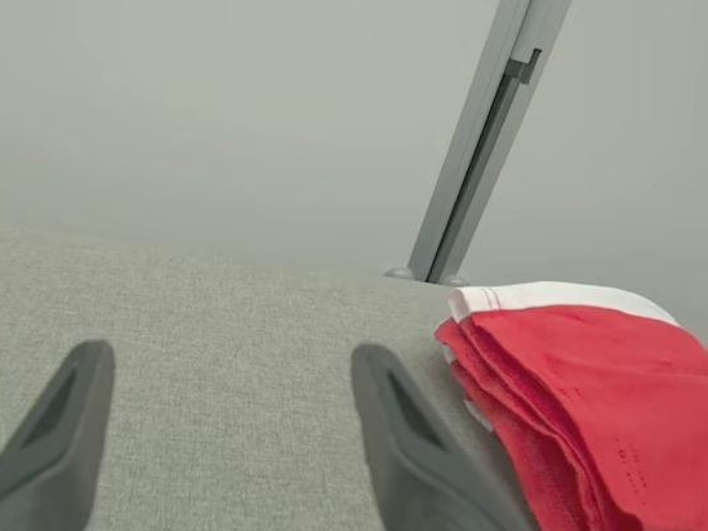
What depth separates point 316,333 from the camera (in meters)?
0.351

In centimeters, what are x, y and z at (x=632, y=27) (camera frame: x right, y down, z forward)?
(27.5, -23.7, 69.7)

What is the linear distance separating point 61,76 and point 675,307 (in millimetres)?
778

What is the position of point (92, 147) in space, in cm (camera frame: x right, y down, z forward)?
(-28.1, -12.9, 65.5)

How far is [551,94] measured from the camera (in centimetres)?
71.7

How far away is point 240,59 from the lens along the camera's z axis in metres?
0.645

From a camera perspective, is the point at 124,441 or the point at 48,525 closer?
the point at 48,525

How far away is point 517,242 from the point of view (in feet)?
2.603

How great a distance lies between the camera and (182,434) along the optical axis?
0.813 feet

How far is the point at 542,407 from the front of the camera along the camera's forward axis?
26.2 centimetres

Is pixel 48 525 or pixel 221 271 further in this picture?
pixel 221 271

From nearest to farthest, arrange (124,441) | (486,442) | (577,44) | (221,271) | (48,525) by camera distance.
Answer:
(48,525), (124,441), (486,442), (221,271), (577,44)

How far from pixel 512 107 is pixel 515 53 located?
0.178 ft

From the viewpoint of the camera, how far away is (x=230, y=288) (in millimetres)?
381

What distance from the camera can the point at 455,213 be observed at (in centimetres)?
77.9

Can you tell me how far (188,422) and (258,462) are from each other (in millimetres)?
35

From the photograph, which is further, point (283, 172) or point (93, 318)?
point (283, 172)

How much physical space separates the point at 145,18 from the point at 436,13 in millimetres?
287

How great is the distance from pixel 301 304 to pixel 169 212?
37.6 cm

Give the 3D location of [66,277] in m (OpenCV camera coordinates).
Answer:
(-0.166, 0.006, 0.346)

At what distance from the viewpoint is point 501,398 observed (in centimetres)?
27.8

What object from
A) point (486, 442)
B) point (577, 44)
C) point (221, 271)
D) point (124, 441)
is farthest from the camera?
point (577, 44)

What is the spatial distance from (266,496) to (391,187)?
0.537 meters
